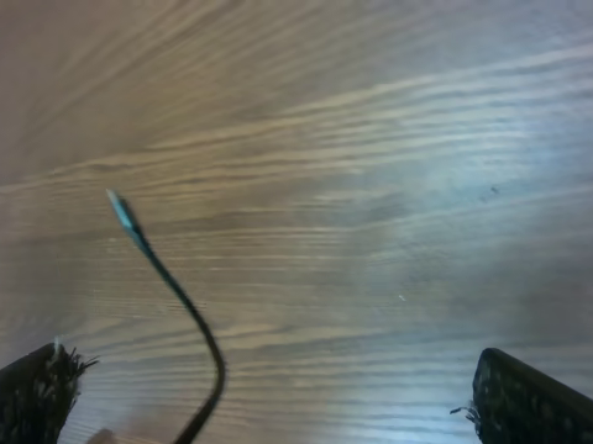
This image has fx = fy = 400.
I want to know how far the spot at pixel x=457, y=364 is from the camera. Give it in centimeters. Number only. 25.5
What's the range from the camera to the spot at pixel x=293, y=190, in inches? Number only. 11.9
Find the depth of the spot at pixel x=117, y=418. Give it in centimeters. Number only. 40.5
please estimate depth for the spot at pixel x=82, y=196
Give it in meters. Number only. 0.414
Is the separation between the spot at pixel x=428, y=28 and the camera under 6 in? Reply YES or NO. NO
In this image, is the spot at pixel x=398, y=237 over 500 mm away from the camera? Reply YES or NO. NO
